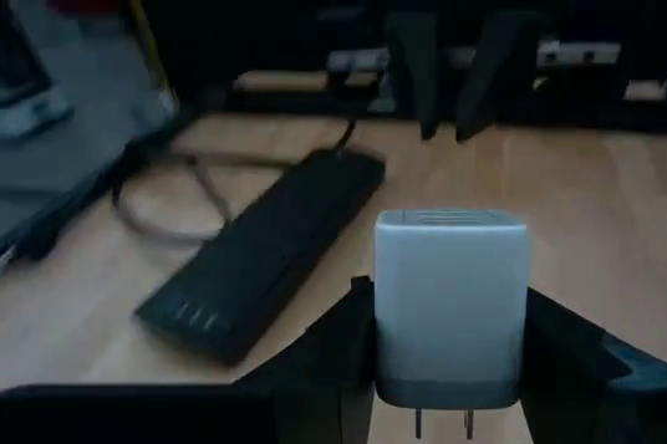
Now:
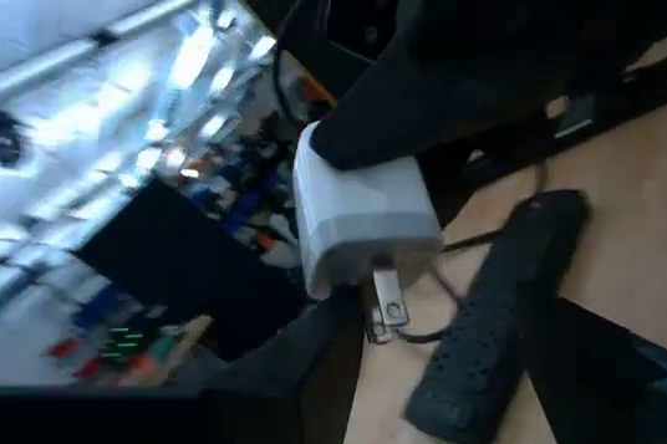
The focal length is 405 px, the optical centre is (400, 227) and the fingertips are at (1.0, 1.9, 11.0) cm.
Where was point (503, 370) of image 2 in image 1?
[276, 289]
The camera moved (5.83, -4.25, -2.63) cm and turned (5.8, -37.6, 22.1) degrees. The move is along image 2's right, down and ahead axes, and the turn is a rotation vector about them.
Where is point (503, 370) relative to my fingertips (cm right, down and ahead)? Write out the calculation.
In image 1: (276, 289)
Lens distortion: small
With the camera's turn undone = (276, 289) rotated by (-5.8, 37.6, -22.1) degrees = (590, 326)
Disparity in x = 590 - 503 = 87 px
Pixels from centre = 590 - 400 = 190 px
Depth = (focal length * move right - pixels from centre * move ahead) / disparity = (405 * 5.83 - 190 * (-2.63)) / 87 = (2361.15 - (-499.7)) / 87 = 2860.85 / 87 = 32.9 cm
Right of the camera = (x - centre x) * depth / focal length = (503 - 400) * 32.9 / 405 = 8.4 cm
Down from the camera = (y - centre y) * depth / focal length = (370 - 227) * 32.9 / 405 = 11.6 cm
From the fingertips = (right, down, depth) - fingertips = (8.4, 11.6, 32.9) - (1.0, 1.9, 11.0) = (7.4, 9.7, 21.9) cm
Between the fingers? no
